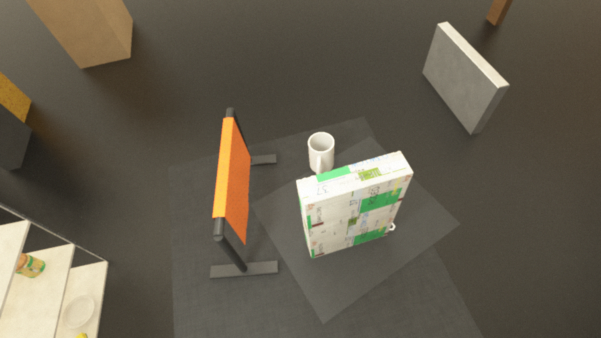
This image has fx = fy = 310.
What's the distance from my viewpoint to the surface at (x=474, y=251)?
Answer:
Roughly 63.8 in.
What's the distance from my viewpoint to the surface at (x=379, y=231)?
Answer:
Roughly 27.7 in.
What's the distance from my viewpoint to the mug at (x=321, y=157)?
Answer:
Roughly 31.2 in.
